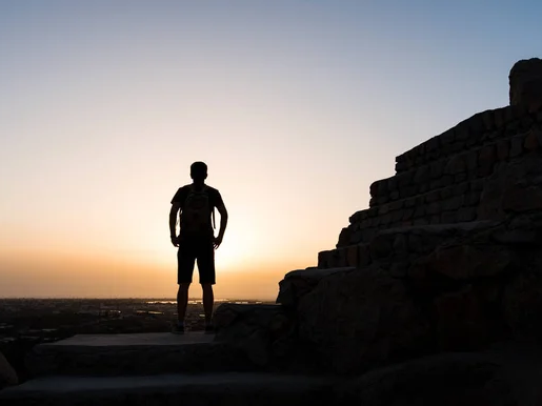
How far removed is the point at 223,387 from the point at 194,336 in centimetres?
147

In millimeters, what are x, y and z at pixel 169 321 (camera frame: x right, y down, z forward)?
(-5738, 6725, 30754)

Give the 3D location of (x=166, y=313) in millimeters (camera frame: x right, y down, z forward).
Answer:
(-9708, 10347, 50451)

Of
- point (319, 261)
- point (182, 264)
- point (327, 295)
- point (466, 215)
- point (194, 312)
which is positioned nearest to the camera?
point (327, 295)

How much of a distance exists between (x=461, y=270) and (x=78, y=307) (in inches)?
3073

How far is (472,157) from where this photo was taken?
25.0 feet

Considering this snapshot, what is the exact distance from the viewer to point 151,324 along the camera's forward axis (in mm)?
25349

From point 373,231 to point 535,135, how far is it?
11.9ft

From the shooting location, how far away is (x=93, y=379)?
4158 millimetres

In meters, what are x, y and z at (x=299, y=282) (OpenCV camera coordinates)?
(0.26, 0.74, 5.06)

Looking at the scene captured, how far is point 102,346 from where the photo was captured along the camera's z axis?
445 centimetres

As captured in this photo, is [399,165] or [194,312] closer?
[399,165]

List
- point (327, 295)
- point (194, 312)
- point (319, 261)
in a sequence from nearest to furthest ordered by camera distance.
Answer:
point (327, 295) < point (319, 261) < point (194, 312)

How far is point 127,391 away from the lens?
3744mm

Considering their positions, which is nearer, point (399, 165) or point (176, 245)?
point (176, 245)

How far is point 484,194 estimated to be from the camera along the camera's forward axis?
18.3 feet

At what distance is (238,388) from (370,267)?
142 centimetres

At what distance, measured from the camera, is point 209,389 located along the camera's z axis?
3860mm

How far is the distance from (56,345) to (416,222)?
579 cm

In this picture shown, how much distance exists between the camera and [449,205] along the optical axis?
25.5 ft

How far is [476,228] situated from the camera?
158 inches

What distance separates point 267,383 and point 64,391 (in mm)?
1416

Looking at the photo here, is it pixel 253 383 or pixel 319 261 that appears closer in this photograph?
pixel 253 383
